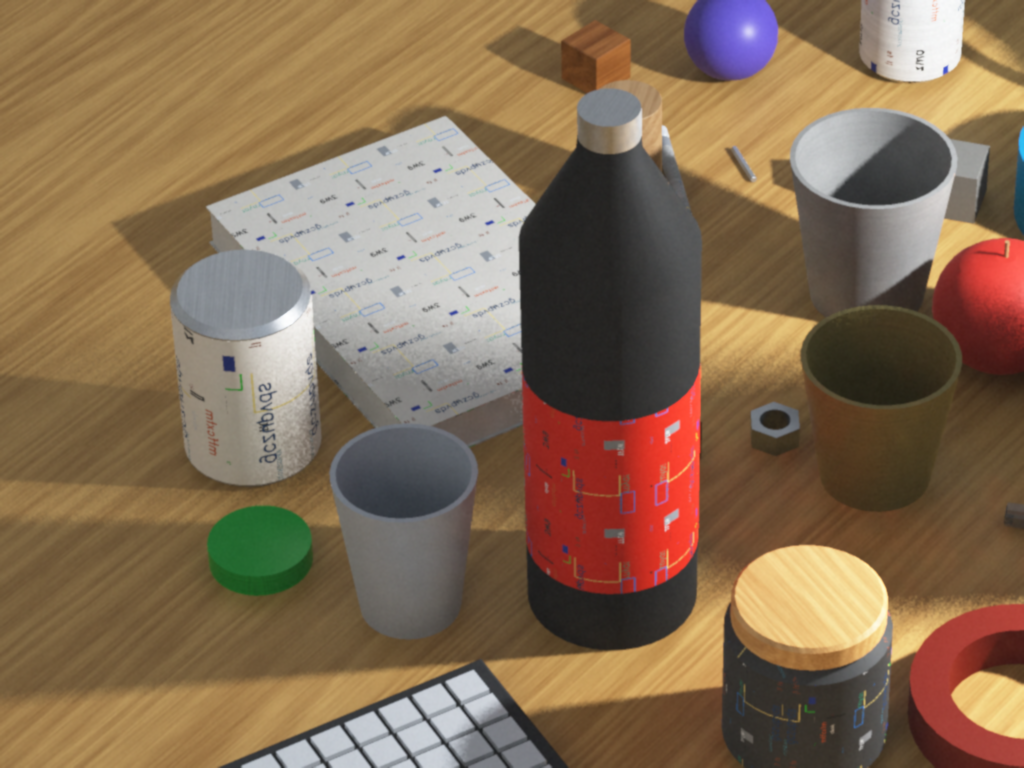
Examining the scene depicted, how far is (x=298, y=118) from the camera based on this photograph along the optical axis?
2.326 metres

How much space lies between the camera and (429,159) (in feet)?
7.377

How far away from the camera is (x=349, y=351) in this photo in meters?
2.118

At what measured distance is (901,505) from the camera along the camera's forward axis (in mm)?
2051

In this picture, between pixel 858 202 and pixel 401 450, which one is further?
pixel 858 202

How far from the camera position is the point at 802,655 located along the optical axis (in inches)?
72.39

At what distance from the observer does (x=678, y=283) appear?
1.836m

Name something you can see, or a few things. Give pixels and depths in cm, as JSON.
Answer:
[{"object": "can", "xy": [246, 367], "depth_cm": 201.7}]

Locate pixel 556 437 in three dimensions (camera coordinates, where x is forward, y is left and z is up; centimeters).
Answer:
(189.4, -2.2, -2.6)

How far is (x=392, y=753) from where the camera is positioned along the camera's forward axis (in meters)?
1.900

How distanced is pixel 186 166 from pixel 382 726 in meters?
0.498

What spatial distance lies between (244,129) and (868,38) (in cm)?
37.9

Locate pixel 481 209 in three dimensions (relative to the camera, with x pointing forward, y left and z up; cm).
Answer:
(221.2, 1.7, 10.0)

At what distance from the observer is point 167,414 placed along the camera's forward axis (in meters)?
2.123

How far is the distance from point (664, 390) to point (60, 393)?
41.8 cm

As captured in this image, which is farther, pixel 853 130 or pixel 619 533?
pixel 853 130

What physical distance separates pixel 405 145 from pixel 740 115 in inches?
8.22

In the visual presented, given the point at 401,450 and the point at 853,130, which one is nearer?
the point at 401,450
